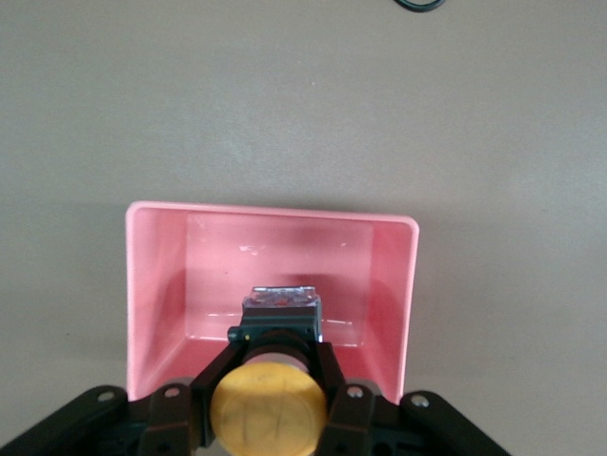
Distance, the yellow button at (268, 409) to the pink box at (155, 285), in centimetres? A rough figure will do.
12cm
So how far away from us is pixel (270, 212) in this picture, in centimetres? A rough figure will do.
19cm
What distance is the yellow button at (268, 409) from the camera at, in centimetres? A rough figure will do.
12cm
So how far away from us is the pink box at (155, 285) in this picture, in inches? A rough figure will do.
8in
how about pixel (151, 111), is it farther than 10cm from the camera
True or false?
True
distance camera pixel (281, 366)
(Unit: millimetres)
118mm
